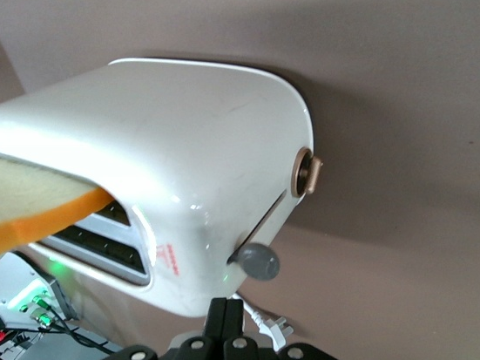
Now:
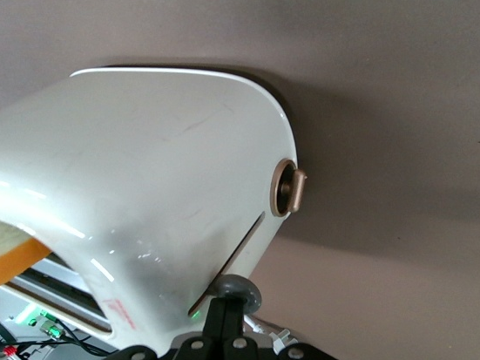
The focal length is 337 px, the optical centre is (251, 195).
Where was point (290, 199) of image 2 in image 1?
[307, 182]
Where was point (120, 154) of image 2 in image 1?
[178, 124]
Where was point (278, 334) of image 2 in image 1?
[275, 321]
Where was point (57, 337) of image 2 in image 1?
[47, 325]
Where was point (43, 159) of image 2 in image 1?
[111, 124]
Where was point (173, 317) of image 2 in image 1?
[214, 266]
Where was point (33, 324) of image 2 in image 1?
[24, 310]
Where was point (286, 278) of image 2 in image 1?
[288, 265]
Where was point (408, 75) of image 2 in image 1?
[414, 82]
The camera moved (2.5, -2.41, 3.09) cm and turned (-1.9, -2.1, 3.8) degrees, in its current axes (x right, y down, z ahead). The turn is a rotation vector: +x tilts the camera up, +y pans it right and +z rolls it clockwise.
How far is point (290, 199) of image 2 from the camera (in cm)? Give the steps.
Match in image 1: (307, 182)
Lens distortion: small
Corrected for the turn = (307, 182) rotated by (1.9, 2.1, -3.8) degrees = (319, 167)
Shift in y = 167 - 199 = -32 px
Pixels from centre = 167 - 195 = -28 px
Depth = (focal length * move down - pixels from centre * move ahead) / shift = (337 * (-2.41) - (-28) * 3.09) / (-32) = (-812.17 - (-86.52)) / (-32) = -725.65 / (-32) = 22.7 cm
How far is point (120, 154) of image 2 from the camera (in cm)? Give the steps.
Match in image 1: (178, 124)
Lens distortion: small
Corrected for the turn = (178, 124) rotated by (1.9, 2.1, -3.8) degrees = (185, 117)
Shift in x = 185 - 120 = 65 px
Pixels from centre = 185 - 251 = -66 px
Depth = (focal length * move right - pixels from centre * move ahead) / shift = (337 * 2.5 - (-66) * 3.09) / 65 = (842.5 - (-203.94)) / 65 = 1046.44 / 65 = 16.1 cm
